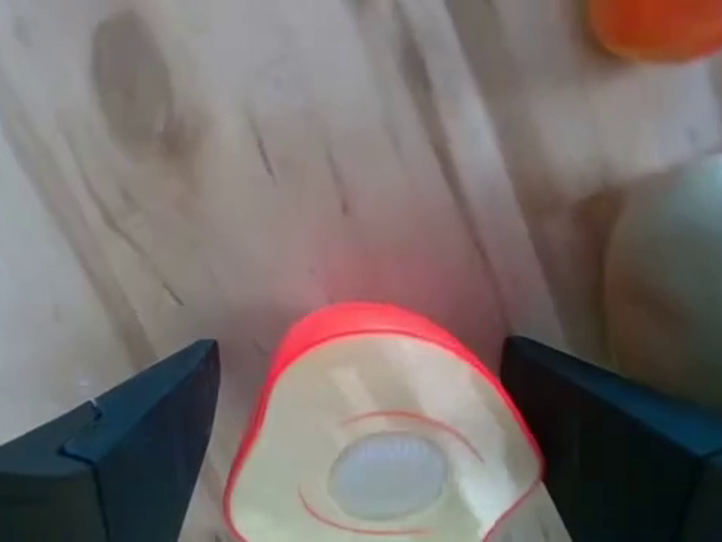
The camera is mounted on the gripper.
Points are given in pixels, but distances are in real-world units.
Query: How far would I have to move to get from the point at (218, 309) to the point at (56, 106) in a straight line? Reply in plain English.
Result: roughly 2.2 in
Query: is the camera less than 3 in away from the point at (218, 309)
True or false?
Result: false
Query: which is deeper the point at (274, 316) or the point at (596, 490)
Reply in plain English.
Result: The point at (274, 316) lies farther out.
